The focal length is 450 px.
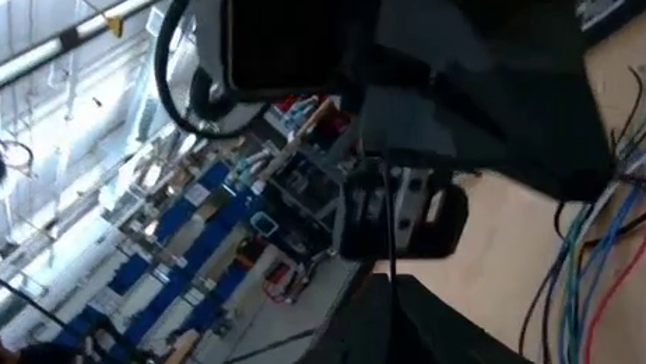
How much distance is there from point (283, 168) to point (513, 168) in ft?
12.254

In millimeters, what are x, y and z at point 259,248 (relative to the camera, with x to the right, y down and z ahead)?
(-594, 631, 4294)

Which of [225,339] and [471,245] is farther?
[225,339]

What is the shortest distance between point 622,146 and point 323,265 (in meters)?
3.753

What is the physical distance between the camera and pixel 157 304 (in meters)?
4.130

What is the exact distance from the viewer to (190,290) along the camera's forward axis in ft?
13.768

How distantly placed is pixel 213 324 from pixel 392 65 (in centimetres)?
428.0

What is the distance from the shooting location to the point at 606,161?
0.298 ft

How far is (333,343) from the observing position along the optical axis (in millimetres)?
68

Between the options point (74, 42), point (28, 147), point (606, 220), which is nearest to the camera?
point (606, 220)

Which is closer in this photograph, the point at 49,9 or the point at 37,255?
the point at 49,9

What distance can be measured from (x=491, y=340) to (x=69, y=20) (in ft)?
13.525

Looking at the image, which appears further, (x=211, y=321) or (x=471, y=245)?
(x=211, y=321)

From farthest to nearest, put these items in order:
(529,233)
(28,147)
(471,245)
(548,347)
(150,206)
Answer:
(150,206), (28,147), (471,245), (529,233), (548,347)

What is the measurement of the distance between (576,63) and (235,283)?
4.324 m

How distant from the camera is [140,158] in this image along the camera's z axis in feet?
15.063

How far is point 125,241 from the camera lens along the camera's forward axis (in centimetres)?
429.4

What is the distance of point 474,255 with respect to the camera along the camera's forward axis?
1.254 feet

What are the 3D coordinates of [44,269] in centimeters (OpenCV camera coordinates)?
(-245.4, 77.7, 409.2)

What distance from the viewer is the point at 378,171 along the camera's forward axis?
0.623 feet

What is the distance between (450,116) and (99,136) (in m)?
4.922

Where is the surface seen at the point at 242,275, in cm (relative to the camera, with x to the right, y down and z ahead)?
(-74.6, 87.3, 424.4)

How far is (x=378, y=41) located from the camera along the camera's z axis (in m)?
0.149
